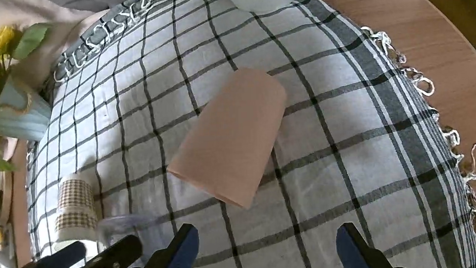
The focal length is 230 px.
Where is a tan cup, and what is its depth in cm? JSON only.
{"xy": [223, 156], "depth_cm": 15.7}
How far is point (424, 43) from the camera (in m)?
0.225
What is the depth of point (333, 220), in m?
0.191
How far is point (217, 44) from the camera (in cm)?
27.3
